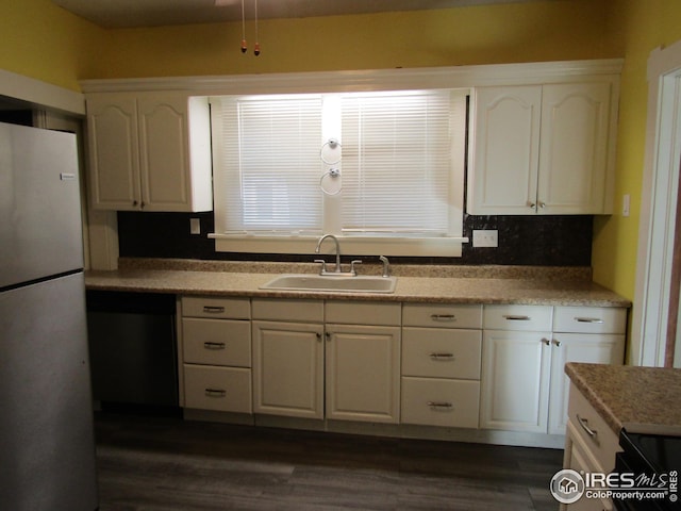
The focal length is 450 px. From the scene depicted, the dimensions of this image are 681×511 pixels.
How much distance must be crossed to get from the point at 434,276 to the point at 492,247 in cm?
41

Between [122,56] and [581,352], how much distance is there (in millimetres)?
3485

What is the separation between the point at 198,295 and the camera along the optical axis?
2674 mm

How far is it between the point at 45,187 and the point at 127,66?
1.95 meters

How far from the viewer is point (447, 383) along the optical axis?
2.51 metres

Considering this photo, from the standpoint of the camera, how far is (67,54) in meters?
2.88

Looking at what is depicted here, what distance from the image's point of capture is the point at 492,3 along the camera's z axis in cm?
276

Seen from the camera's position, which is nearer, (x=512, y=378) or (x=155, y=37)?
(x=512, y=378)

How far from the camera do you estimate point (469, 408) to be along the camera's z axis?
8.21 feet

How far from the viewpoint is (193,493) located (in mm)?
2170

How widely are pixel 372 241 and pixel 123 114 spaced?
182 centimetres

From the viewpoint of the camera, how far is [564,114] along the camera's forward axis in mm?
2545

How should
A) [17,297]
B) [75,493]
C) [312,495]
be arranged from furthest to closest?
[312,495] → [75,493] → [17,297]

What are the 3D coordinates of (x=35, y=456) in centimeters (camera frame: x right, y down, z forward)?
(-109, 72, 162)

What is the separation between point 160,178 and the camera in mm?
2947

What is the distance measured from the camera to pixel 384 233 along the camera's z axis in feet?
10.00

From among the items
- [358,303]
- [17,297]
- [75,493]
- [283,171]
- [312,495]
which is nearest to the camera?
[17,297]

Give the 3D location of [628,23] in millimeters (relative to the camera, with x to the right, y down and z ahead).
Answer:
(1530, -1230, 2408)

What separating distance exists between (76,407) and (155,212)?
175 cm

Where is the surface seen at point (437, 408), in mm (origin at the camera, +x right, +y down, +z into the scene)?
(544, 854, 2533)

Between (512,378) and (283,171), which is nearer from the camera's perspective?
(512,378)

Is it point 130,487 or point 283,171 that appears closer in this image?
point 130,487

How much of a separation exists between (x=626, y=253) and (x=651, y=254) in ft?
0.79
